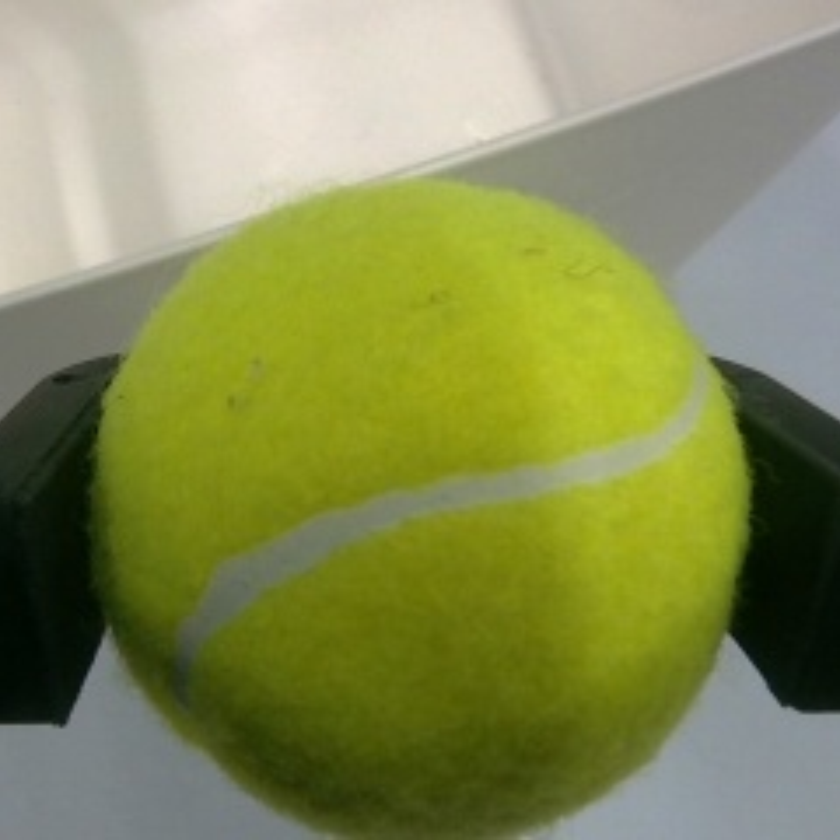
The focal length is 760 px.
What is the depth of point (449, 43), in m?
0.281
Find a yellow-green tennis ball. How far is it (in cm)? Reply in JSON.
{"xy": [421, 488], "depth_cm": 6.4}
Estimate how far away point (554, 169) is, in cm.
12.2
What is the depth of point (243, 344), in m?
0.072
